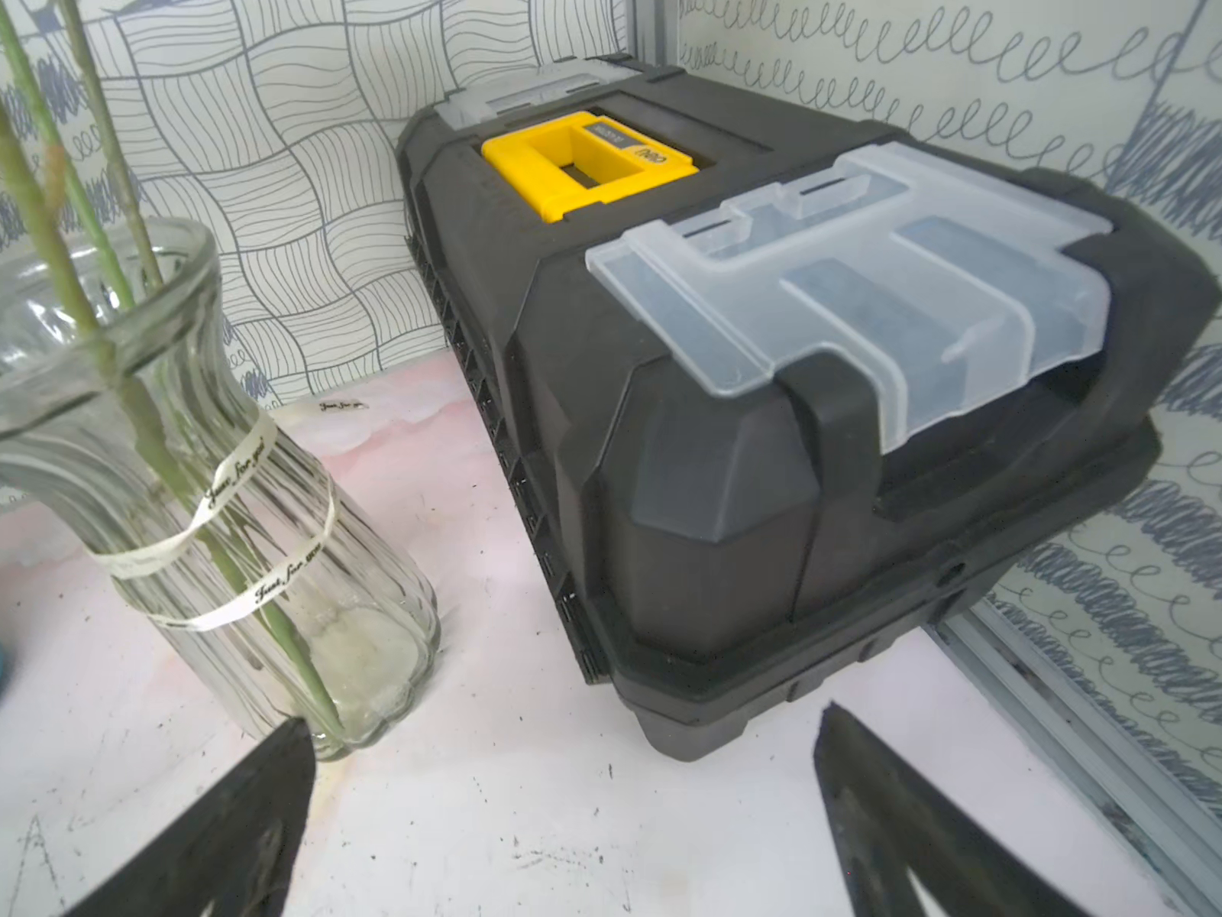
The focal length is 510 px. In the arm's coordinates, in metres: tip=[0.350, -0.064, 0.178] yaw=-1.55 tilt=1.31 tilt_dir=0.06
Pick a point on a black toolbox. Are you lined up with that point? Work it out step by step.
Black toolbox: pixel (783, 396)
Spot straight below the gripper: (624, 914)
Offset right in the picture ≈ 0.055 m
Offset up in the picture ≈ 0.059 m
Picture right, in the arm's axes = (cos(yaw), sin(yaw)) = (cos(-1.55), sin(-1.55)) = (0.021, -1.000)
Picture up, in the arm's axes = (-sin(yaw), cos(yaw)) = (1.000, 0.021)
Move = offset right × picture right + offset up × picture up = 0.055 × (0.021, -1.000) + 0.059 × (1.000, 0.021) = (0.060, -0.054) m
New position = tip + move = (0.350, -0.064) + (0.060, -0.054) = (0.410, -0.118) m
Distance to move = √(0.060² + (-0.054)²) = 0.081 m
Lined up (within 0.02 m)? 0.081 ≥ 0.02, so no
